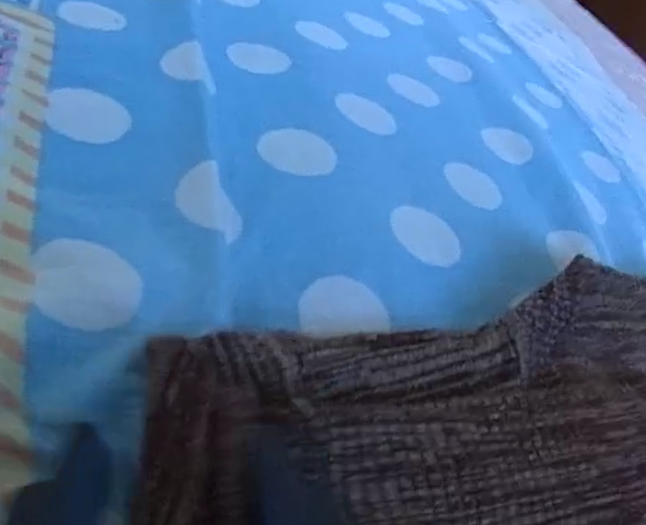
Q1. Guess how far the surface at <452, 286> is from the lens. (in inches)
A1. Approx. 7.9 inches

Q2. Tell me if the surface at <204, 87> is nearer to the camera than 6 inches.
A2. No

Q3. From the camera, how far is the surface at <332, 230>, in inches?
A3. Approx. 7.6 inches

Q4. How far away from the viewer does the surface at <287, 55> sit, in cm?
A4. Approx. 26.8 centimeters

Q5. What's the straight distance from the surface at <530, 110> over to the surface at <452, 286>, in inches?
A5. Approx. 7.9 inches

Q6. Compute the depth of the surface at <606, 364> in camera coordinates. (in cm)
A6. Approx. 19.7 centimeters

